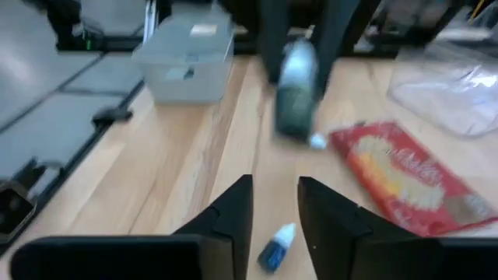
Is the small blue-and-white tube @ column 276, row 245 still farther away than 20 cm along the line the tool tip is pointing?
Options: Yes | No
No
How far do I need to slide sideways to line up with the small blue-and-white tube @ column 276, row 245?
0.013 m to the right
